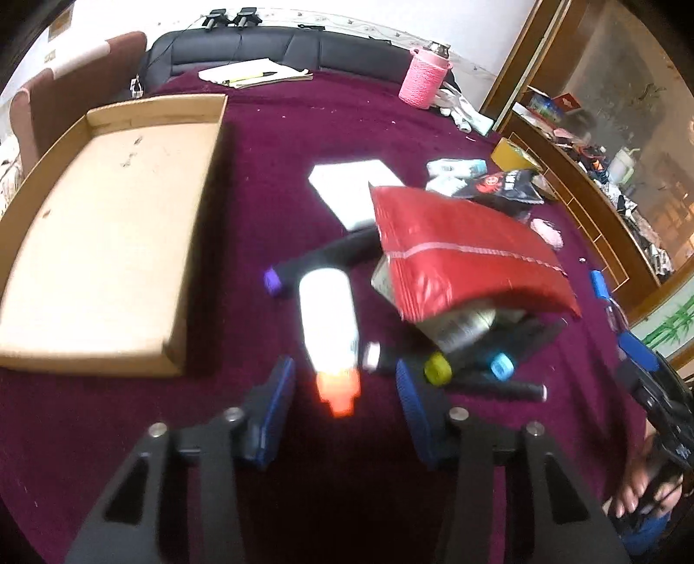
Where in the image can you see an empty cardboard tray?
(108, 243)

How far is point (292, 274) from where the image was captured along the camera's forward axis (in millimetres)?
143

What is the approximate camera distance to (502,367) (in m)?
0.136

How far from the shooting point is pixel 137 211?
14.2 centimetres

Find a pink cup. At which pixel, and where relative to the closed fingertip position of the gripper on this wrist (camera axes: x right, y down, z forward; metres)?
(423, 78), offset (0.170, -0.503, 0.298)

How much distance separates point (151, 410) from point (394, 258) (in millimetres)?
136

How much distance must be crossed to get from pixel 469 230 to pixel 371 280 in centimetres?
7.6

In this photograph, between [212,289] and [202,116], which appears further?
[202,116]

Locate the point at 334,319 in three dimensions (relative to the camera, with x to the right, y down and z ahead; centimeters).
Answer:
(-0.5, 1.3, 12.0)

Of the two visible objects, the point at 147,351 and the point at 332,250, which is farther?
the point at 332,250

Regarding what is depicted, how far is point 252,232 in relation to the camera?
6.77 inches

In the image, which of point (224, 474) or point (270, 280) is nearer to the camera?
point (224, 474)

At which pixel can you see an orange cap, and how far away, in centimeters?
(338, 390), 10.9 centimeters

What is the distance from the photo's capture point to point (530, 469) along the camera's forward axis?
47mm

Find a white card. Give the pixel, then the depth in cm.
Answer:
(355, 191), 20.0 cm

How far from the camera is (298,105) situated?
317 mm

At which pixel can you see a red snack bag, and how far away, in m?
(459,252), 0.099 m

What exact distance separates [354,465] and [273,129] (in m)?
0.323

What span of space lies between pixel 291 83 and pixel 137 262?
1.488ft

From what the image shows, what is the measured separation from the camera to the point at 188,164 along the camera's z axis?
18.5 centimetres

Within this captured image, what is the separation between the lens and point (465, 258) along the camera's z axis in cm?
9.8

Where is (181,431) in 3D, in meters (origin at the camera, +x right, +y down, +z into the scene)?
(-0.053, 0.046, 0.066)
